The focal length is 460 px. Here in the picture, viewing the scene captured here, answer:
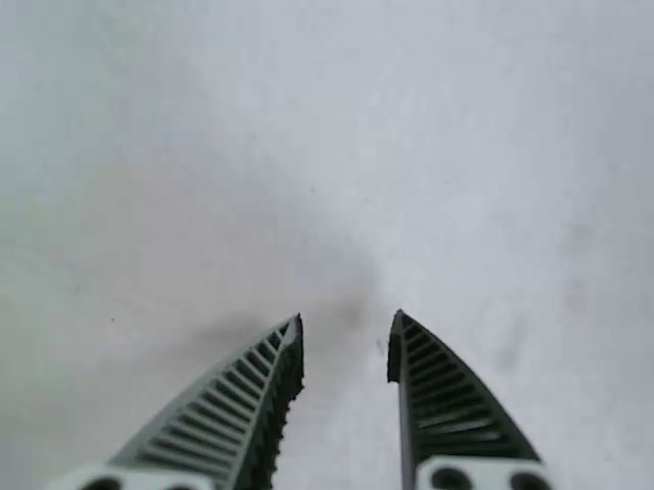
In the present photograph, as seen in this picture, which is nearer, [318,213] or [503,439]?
[503,439]

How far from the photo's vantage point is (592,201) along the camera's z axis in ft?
0.46

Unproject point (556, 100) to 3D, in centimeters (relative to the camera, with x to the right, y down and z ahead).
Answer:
(6.9, -4.3, 13.9)

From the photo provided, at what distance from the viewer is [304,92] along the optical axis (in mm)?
138

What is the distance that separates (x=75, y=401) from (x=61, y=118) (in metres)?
0.08

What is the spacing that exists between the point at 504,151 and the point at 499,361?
6.3 cm

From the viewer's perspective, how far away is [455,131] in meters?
0.14

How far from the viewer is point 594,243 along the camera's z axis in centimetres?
13.8

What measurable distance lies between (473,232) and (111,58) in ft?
0.39

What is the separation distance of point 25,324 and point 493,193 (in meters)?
0.14

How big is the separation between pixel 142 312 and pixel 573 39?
15.2cm

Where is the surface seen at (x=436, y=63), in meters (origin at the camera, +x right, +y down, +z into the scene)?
(0.033, -0.054, 0.139)

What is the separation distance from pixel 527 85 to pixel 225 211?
0.321 feet

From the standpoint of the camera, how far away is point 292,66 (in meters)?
0.14

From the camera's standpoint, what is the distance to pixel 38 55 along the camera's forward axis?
0.448 ft

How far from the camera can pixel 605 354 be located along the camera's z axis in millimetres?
138

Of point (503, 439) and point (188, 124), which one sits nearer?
point (503, 439)

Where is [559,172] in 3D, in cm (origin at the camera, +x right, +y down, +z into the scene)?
(7.0, -2.2, 13.9)

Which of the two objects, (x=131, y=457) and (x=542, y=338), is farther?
(x=542, y=338)

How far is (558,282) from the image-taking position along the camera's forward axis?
0.14 metres

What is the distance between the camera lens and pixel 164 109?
137 mm
